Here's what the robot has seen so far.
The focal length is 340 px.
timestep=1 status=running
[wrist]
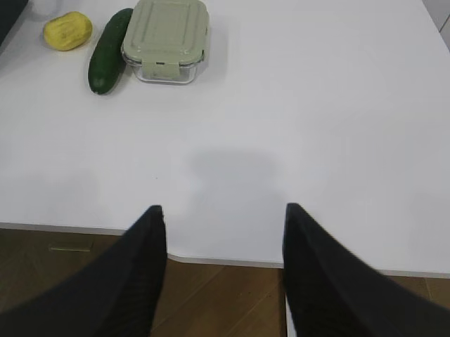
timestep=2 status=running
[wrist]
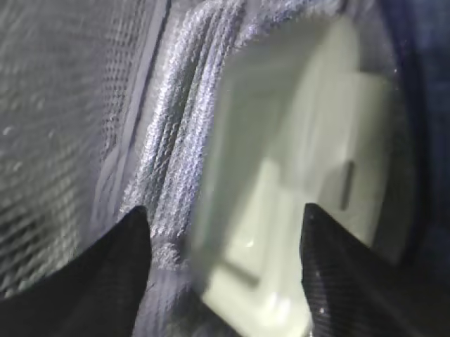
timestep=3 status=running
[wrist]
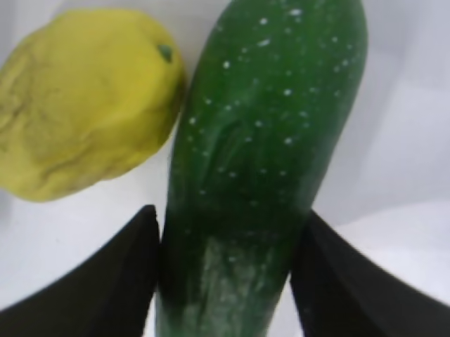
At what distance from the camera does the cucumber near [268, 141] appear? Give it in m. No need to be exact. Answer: 0.08
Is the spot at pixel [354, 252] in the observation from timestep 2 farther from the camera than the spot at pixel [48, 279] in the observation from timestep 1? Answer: No
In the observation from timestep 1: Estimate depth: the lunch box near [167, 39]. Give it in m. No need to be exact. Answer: 0.45
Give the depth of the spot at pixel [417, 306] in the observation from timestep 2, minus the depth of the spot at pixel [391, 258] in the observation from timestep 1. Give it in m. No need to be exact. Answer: -0.29
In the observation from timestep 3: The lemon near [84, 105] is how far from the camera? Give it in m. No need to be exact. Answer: 0.09
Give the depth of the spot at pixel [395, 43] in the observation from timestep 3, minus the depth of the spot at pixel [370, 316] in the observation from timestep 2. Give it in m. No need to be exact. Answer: 0.03
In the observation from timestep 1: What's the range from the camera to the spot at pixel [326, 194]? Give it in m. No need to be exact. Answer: 0.39
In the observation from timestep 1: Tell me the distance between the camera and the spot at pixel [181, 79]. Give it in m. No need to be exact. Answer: 0.47
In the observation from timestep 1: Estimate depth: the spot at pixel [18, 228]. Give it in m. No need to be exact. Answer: 0.36
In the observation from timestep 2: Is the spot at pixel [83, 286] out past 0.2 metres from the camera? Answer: No
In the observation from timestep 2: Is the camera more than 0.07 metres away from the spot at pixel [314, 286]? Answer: Yes
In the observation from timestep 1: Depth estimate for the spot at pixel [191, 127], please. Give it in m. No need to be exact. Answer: 0.44
